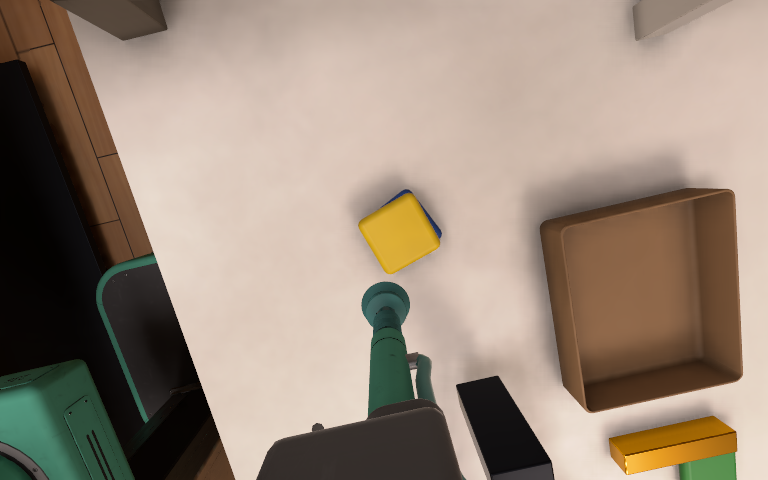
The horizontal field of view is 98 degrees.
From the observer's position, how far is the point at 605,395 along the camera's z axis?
0.397 metres

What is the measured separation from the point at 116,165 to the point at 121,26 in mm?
975

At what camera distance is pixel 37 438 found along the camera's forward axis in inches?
15.81

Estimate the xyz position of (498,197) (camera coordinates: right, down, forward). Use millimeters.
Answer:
(131, -49, 384)

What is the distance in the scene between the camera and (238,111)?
363mm

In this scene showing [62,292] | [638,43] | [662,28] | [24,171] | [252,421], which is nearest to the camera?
[662,28]

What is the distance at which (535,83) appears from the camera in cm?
36.4

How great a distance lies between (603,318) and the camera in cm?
40.9

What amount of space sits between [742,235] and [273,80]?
0.568 meters

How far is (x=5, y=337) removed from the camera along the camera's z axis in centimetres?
109.8

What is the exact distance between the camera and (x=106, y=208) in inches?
43.57

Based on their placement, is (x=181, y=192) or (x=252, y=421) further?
(x=252, y=421)

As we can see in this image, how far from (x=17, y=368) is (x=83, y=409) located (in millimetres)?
1081

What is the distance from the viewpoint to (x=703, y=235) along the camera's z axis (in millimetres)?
381

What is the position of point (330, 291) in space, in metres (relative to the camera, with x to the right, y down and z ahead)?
(-0.064, 0.061, 0.400)

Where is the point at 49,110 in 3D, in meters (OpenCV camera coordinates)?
(-1.047, -0.405, 1.051)

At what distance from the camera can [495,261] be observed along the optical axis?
397 mm

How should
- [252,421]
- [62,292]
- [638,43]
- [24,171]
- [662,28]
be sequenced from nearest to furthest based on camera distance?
[662,28] → [638,43] → [252,421] → [24,171] → [62,292]

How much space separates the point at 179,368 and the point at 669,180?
3.703 ft

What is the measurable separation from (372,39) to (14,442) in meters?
0.626

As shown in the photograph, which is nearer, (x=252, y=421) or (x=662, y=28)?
(x=662, y=28)

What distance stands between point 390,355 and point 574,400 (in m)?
0.406
